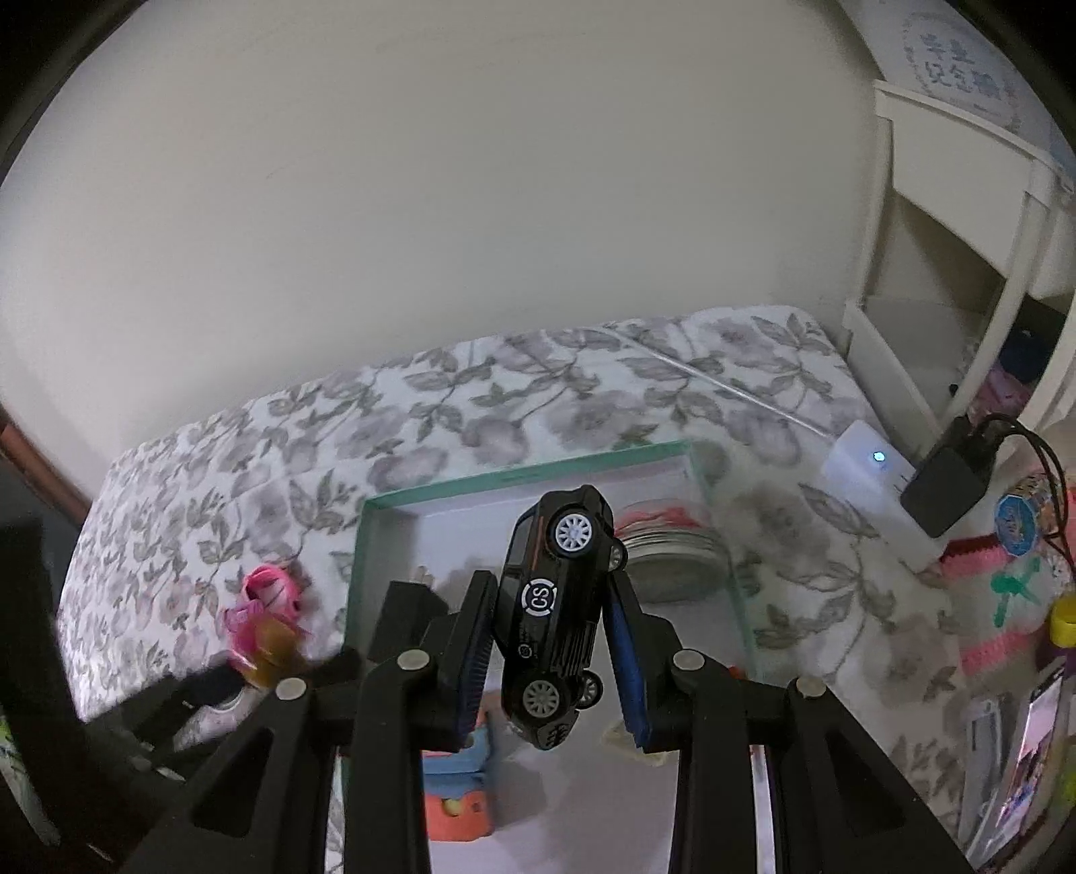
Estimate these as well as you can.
would the black toy car be more than 5 cm across
Format: JSON Answer: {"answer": false}
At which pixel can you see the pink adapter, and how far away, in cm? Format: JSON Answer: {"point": null, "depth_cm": null}
